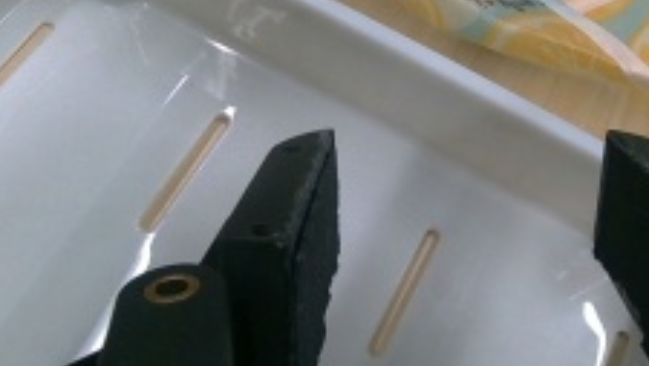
Say the depth of the spot at (x=186, y=76). Report lengths in mm. Leave out the unit. Answer: 175
i need the depth for the spot at (x=367, y=234)
Report lengths in mm. Leave out the unit. Answer: 163
distance from camera to the spot at (x=396, y=18) in mm? Leave out the unit. Answer: 185
